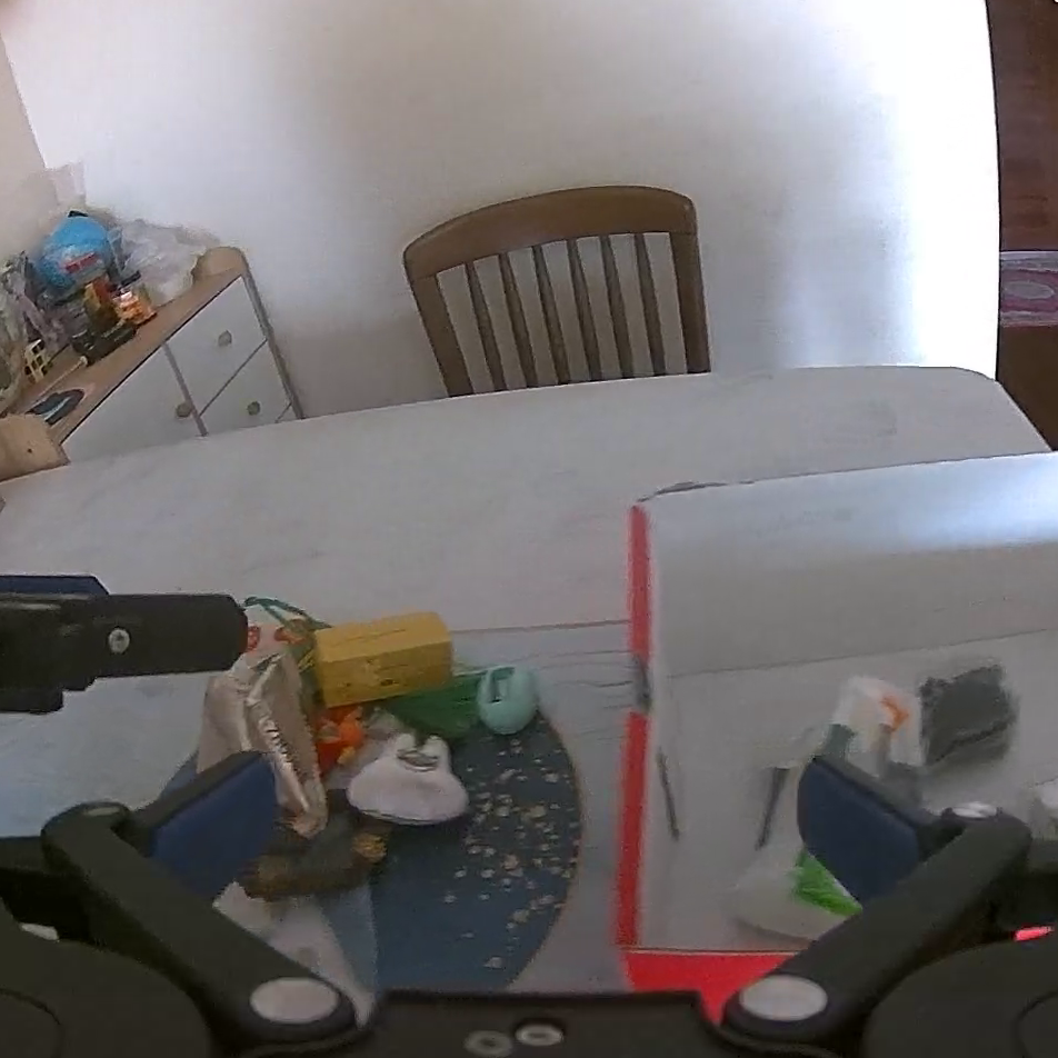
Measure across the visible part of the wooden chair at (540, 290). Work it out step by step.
Actual span ≈ 43.3 cm
Edges: (414, 302), (702, 275)
Apparent span = √((702 - 414)² + (302 - 275)²) = 289 px
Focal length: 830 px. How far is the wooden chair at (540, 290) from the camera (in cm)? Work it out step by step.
Depth = focal length · actual span / apparent span = 830 · 43.3 / 289 = 124.4 cm
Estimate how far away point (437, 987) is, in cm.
30.4
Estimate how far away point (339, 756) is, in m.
0.404
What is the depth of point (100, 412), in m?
0.931
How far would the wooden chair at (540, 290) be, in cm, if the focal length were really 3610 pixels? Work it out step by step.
Depth = focal length · actual span / apparent span = 3610 · 43.3 / 289 = 540.9 cm
